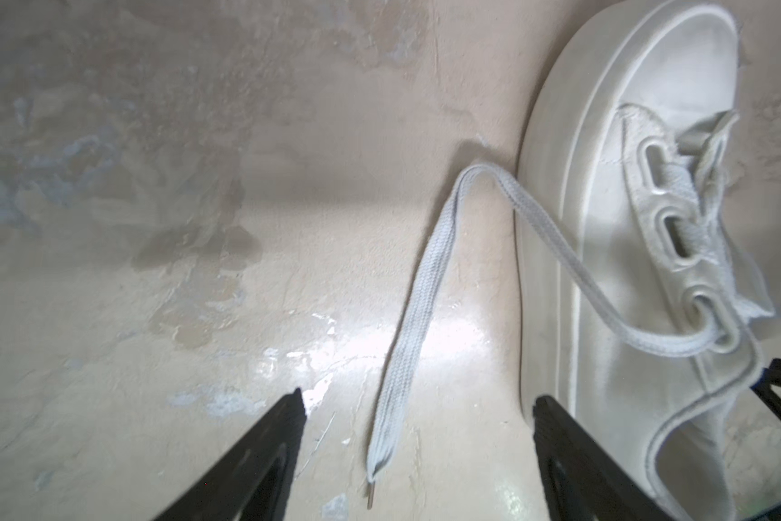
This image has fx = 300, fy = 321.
[INFO] the shoe @ (633, 119) lateral side vs the fingertips: right
[INFO] fingertips to the shoe @ (633, 119) along approach axis (cm): 7.7
